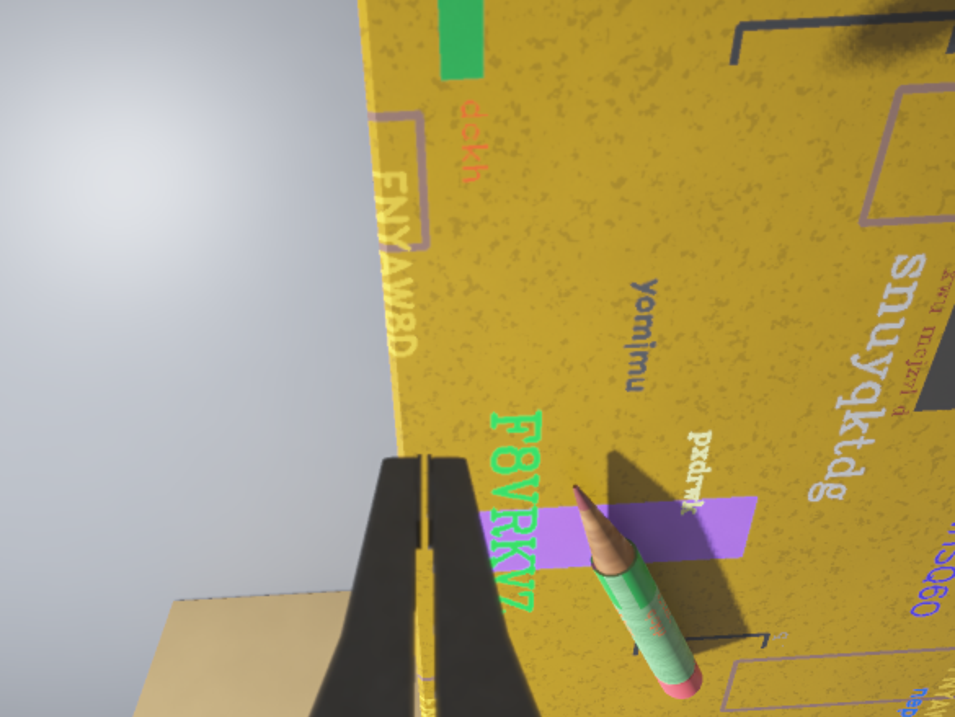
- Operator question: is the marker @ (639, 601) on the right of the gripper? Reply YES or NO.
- YES
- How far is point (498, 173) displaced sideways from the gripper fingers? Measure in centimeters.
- Estimate: 1.8 cm to the right.
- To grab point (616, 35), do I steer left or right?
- Right.
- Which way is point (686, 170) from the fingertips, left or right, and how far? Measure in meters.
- 0.064 m to the right, more or less.
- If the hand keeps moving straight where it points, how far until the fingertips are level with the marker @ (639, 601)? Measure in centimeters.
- 5.2 cm along the approach axis.
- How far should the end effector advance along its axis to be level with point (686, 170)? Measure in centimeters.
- Roughly 6.5 cm.
